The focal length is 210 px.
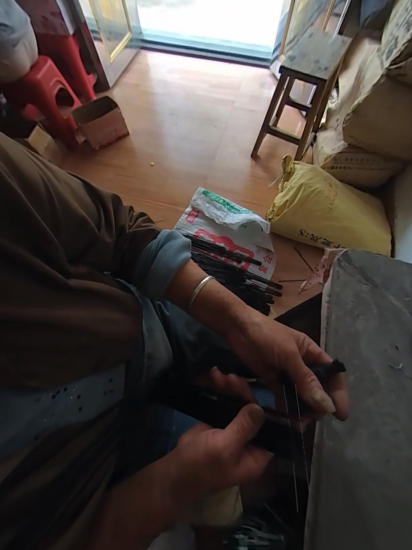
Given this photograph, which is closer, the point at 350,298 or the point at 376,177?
the point at 350,298

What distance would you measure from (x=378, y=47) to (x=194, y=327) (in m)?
1.760

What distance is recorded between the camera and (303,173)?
114.8 centimetres

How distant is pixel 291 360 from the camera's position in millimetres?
207

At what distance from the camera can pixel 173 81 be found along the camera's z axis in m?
2.004

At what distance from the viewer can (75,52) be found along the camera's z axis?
1672 millimetres

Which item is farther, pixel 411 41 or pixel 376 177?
pixel 376 177

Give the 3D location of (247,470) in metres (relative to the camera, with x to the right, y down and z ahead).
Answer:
(0.040, 0.188, 0.195)

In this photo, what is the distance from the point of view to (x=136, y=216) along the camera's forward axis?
0.285 m

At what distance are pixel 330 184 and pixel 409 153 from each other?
46.8 centimetres

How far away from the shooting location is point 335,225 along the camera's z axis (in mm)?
1092

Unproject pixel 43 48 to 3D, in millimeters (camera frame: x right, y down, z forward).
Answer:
(-1293, -1791, 1724)

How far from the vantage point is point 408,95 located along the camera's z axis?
0.958m

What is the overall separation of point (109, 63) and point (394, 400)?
293.6 cm

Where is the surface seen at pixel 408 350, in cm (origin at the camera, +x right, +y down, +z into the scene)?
(28.4, 10.7, 28.9)

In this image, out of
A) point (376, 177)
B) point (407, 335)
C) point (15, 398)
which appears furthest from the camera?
point (376, 177)

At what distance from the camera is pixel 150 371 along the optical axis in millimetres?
345

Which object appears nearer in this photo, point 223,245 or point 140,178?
point 223,245

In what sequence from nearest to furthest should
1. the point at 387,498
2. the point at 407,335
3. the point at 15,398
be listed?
the point at 15,398, the point at 387,498, the point at 407,335

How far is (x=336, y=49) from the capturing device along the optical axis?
3.744 feet

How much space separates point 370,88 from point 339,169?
366 mm

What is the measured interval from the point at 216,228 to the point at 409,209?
3.506 ft

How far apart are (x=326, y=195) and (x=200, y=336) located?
1.063 m
